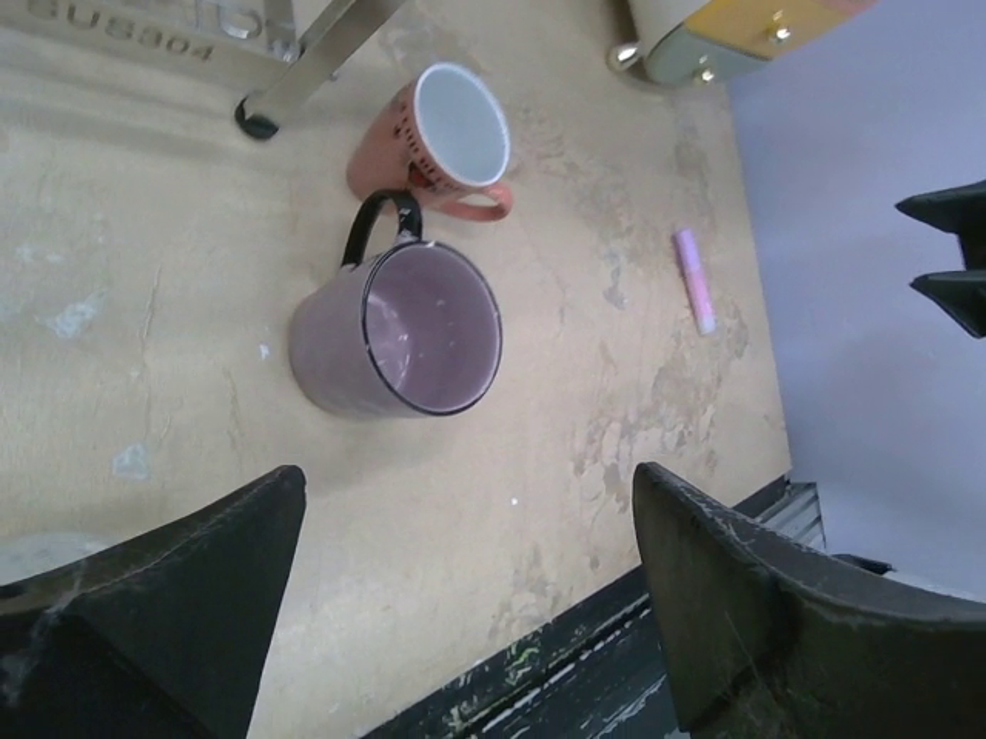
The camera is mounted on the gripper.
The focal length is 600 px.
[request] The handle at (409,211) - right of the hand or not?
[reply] No.
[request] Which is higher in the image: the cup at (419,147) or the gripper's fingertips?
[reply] The cup at (419,147).
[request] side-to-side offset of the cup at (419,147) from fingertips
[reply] Left: 3.3 centimetres.
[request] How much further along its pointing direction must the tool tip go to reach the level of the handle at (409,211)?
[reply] Roughly 18.9 centimetres.
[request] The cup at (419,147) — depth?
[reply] Roughly 31.2 centimetres.
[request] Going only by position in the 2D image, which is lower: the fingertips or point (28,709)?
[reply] Point (28,709).
